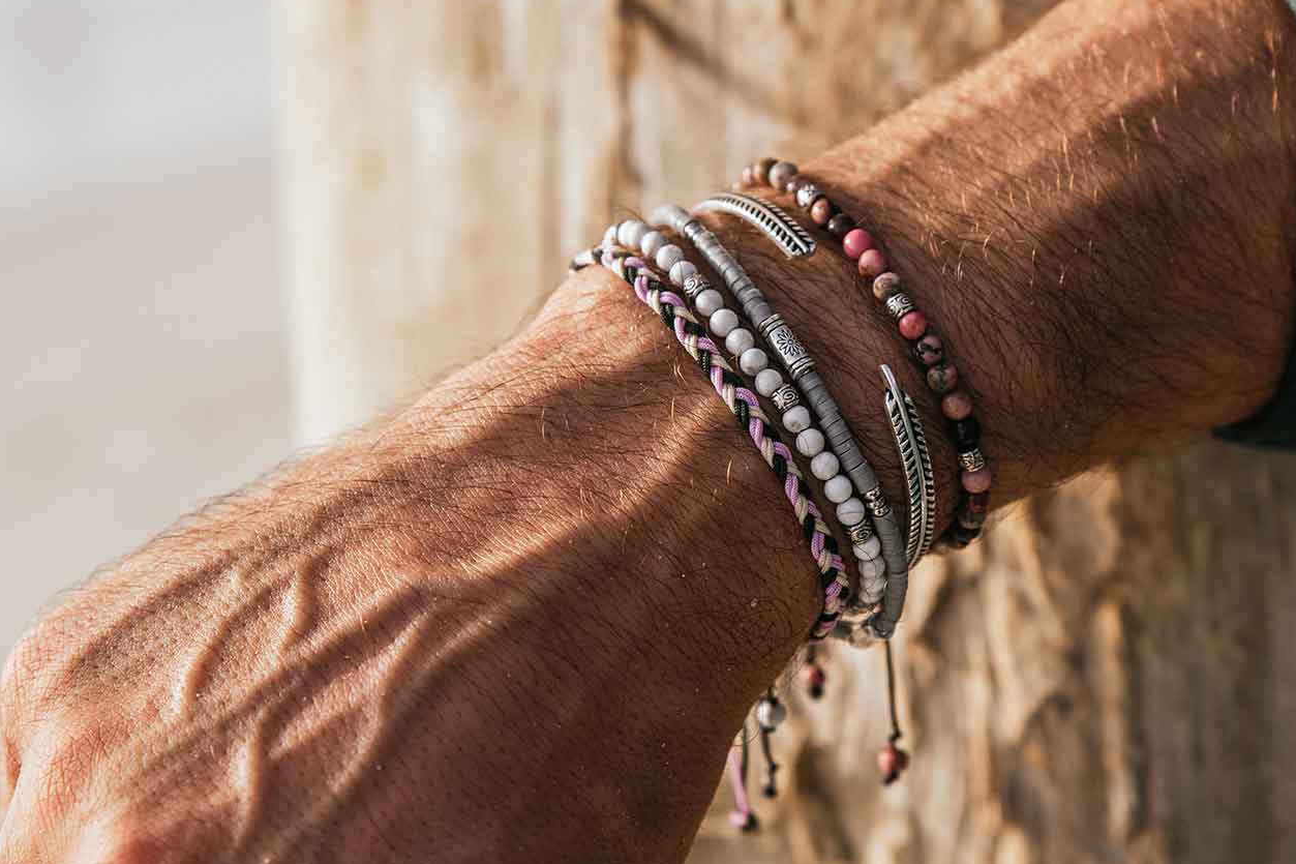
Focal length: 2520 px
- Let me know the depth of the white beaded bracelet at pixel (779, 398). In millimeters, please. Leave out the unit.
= 330
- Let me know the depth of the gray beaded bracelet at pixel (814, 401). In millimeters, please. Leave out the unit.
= 332
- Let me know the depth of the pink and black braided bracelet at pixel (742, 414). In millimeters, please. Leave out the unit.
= 330
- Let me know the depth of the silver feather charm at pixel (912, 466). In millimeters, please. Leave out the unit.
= 334
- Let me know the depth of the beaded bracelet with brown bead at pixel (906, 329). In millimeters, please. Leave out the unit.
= 336
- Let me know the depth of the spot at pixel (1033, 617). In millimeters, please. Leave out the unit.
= 435
